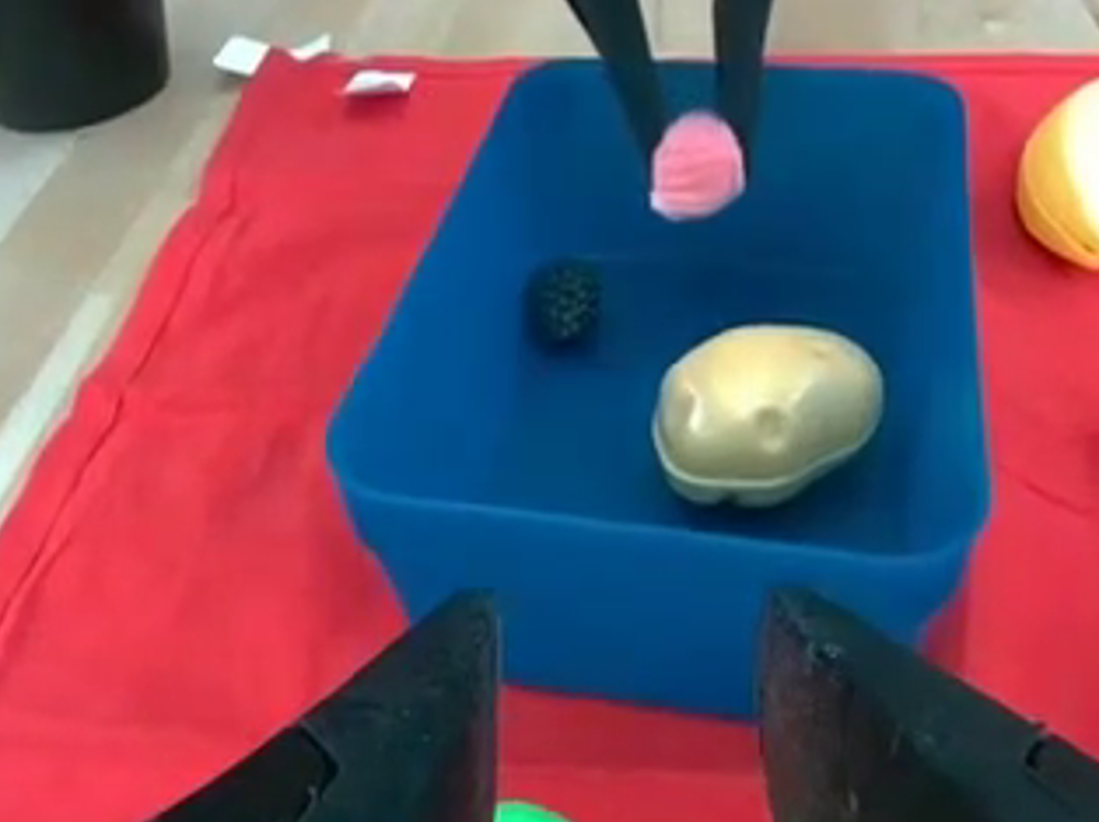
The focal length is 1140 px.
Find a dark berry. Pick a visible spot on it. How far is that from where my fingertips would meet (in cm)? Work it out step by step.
Where the fingertips would meet: at (637, 644), depth: about 11.0 cm
Dark berry: at (568, 306), depth: about 33.3 cm
Ahead = object depth - fingertip depth = 33.3 - 11.0 = 22.3 cm
Right of the fingertips: about 0.1 cm
Down from the fingertips: about -6.0 cm
Straight-line distance = sqrt(ahead^2 + right^2 + down^2) = sqrt(22.3^2 + 0.1^2 + (-6.0)^2) = 23.1 cm
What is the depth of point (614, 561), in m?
0.209
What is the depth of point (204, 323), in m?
0.364
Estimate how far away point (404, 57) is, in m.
0.495
